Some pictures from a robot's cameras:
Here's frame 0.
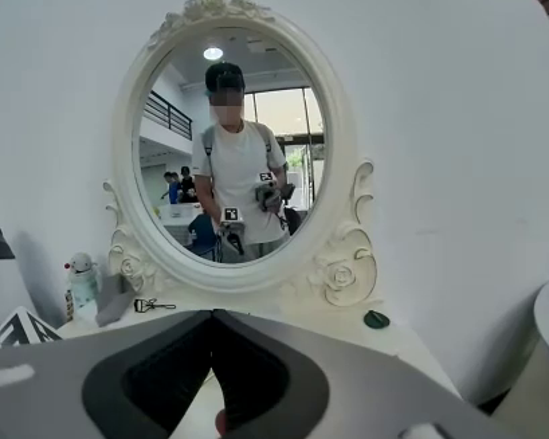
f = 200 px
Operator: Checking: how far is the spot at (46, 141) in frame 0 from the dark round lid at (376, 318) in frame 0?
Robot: About 1.045 m.
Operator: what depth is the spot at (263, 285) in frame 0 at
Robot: Roughly 0.430 m from the viewpoint.
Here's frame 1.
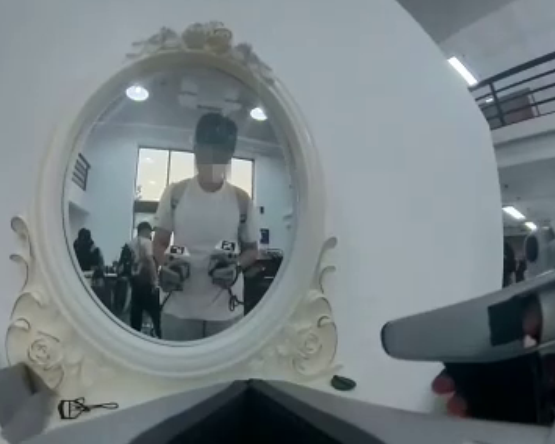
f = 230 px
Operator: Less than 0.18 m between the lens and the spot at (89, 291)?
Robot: No.
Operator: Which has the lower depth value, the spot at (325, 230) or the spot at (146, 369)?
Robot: The spot at (146, 369) is in front.
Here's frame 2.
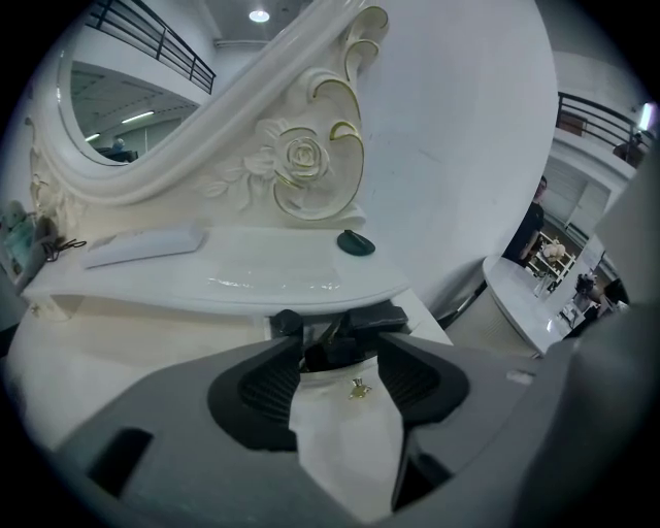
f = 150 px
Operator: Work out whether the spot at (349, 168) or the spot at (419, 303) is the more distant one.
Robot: The spot at (419, 303) is deeper.
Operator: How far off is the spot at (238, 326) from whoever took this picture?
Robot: Around 0.177 m.
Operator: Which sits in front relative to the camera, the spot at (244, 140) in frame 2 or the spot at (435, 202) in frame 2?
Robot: The closer one is the spot at (244, 140) in frame 2.
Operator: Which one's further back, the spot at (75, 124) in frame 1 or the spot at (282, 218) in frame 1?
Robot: Farther: the spot at (282, 218) in frame 1
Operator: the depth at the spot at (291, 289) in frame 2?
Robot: 0.135 m.
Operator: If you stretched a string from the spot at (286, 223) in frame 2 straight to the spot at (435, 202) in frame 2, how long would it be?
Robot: I'd say 0.342 m.
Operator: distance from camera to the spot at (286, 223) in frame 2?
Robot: Roughly 0.207 m.
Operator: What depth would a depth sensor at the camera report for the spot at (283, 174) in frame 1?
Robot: The spot at (283, 174) in frame 1 sits about 0.532 m away.
